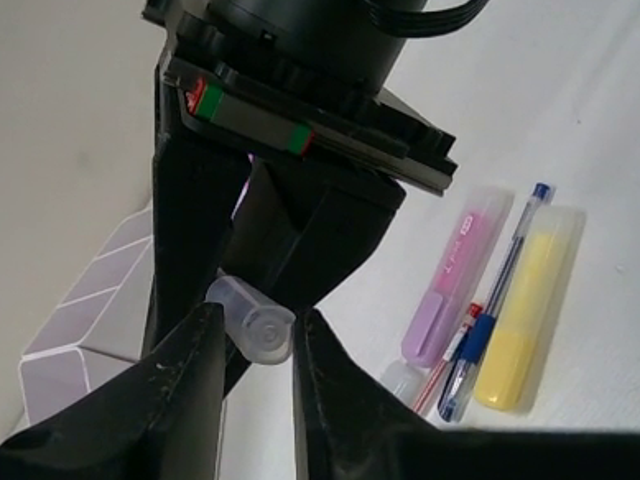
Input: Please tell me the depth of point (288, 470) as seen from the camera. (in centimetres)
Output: 44.1 cm
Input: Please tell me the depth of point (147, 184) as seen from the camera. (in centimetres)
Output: 70.5 cm
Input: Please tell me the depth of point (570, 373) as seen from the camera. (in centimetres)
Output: 34.0 cm
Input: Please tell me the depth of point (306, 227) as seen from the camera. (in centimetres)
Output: 16.7 cm
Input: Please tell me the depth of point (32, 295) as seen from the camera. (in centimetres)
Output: 68.4 cm
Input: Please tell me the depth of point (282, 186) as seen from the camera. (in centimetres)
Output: 18.1 cm
